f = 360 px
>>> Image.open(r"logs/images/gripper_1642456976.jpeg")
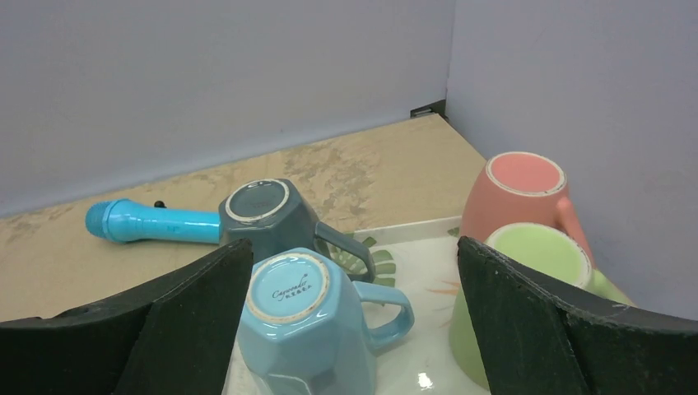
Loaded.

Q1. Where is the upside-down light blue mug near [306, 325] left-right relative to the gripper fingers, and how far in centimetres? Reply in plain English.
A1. The lateral offset of the upside-down light blue mug near [306, 325] from the gripper fingertips is 2.3 cm to the left.

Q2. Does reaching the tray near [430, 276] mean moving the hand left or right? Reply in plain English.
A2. To bring the tool in line with the tray near [430, 276], nudge it right.

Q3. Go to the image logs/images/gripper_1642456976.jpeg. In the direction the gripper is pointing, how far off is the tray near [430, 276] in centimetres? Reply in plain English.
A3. The forward offset of the tray near [430, 276] from the gripper's fingertips along the approach axis is 9.2 cm.

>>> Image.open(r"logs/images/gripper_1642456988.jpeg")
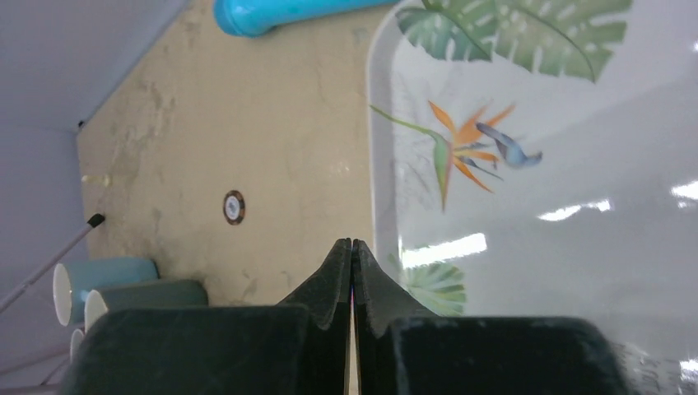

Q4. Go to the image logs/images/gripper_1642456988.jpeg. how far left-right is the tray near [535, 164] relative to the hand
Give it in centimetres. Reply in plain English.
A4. The left/right displacement of the tray near [535, 164] relative to the tool tip is 10.5 cm to the right.

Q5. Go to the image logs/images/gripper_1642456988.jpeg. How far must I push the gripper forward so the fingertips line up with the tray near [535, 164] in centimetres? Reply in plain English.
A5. For the fingertips to be even with the tray near [535, 164], the arm must advance 7.3 cm.

